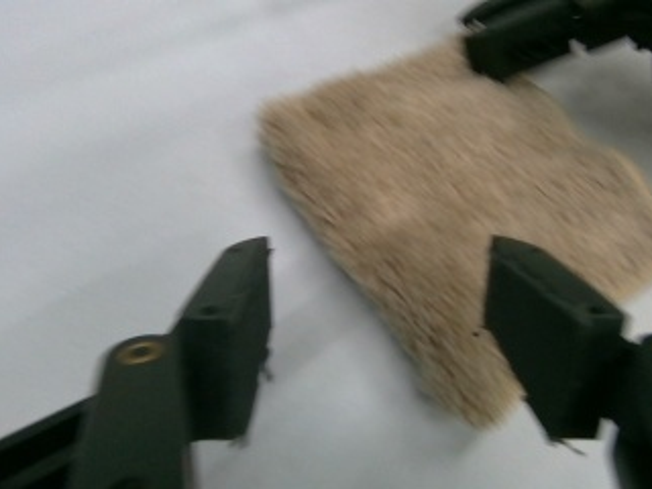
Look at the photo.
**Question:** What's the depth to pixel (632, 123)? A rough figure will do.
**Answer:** 8 in

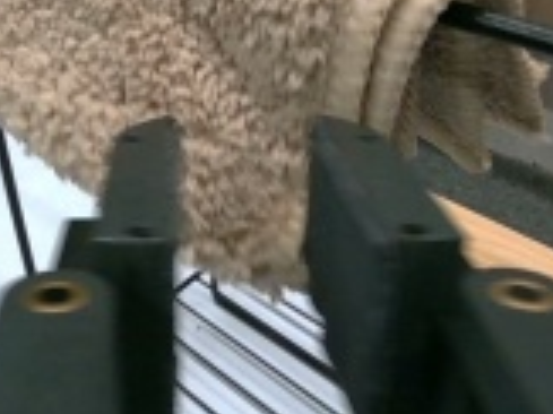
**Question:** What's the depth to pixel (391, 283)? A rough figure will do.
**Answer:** 3 in

